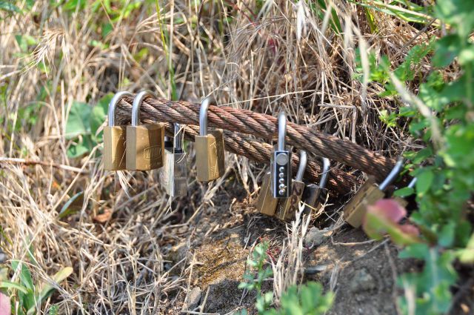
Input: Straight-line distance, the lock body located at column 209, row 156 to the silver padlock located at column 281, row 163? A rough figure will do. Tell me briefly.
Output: About 0.09 m, straight-line.
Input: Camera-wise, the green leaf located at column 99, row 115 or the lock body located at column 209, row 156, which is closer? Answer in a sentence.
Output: The closer one is the lock body.
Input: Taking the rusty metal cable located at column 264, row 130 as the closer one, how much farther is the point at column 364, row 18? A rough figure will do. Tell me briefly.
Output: 0.18 m more distance.
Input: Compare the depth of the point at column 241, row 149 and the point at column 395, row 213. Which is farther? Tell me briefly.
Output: The point at column 241, row 149, I'd say.
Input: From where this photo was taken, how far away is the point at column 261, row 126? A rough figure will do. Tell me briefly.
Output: Depth: 0.97 m.
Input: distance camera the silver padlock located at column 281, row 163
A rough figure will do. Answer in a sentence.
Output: The depth is 0.95 m.
